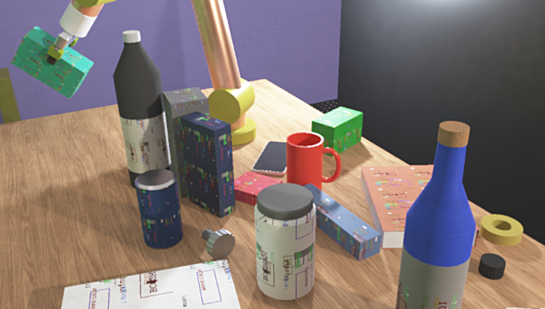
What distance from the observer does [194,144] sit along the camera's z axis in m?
0.885

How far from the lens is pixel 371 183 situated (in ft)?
3.089

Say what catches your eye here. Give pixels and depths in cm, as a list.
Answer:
- phone (272, 159): 110.2 cm
- can (159, 208): 78.9 cm
- cap (492, 266): 73.7 cm
- box (338, 128): 110.9 cm

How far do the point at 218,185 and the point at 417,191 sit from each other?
0.366m

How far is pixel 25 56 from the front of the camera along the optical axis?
50.40 inches

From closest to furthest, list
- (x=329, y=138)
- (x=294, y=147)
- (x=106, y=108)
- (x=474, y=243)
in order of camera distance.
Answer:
(x=474, y=243) < (x=294, y=147) < (x=329, y=138) < (x=106, y=108)

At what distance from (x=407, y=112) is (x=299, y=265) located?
952mm

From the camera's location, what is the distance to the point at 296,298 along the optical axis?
71.7 cm

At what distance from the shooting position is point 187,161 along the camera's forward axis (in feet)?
3.022

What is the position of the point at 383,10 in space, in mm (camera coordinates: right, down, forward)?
(340, -440, 1513)

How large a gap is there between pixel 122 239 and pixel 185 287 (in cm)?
21.4

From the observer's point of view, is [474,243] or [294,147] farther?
[294,147]

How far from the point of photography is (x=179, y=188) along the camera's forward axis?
0.981 m

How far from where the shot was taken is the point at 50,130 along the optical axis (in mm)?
1299

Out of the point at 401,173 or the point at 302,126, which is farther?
the point at 302,126

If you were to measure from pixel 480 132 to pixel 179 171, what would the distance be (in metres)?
0.791

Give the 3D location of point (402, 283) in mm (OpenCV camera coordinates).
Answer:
(156, 154, 591)

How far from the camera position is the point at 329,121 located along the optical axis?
112.5 centimetres
